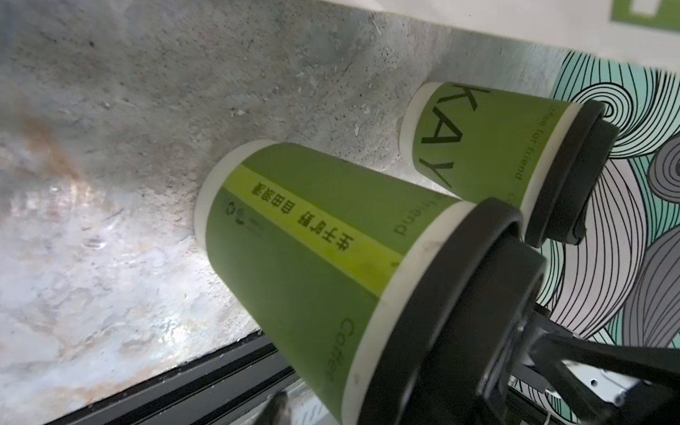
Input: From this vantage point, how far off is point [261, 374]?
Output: 0.232m.
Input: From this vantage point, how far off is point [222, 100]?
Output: 0.141m.
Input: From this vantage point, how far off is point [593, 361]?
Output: 0.167m.
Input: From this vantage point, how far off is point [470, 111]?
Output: 0.226m.
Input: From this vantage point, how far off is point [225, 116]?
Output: 0.144m.
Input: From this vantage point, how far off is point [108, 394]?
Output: 0.157m.
